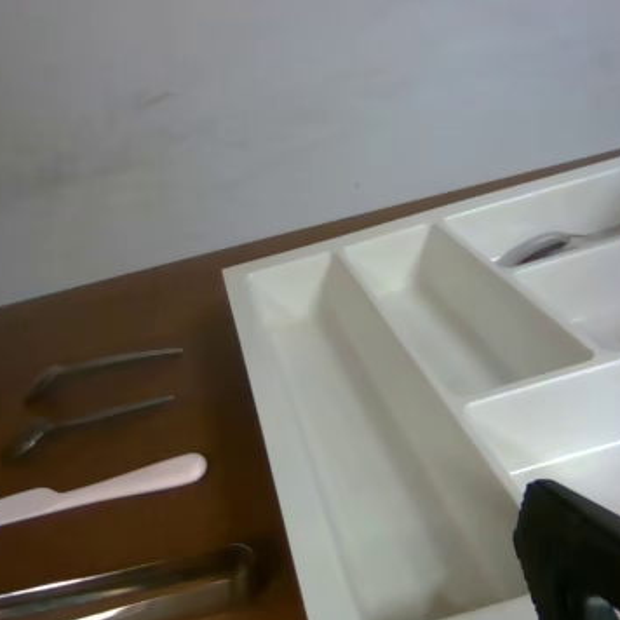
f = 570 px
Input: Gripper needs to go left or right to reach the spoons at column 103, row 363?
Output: left
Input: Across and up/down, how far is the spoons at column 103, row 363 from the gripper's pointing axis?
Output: left 5.0 inches, then down 6.7 inches
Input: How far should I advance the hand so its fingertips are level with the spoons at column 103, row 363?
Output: 13.0 inches
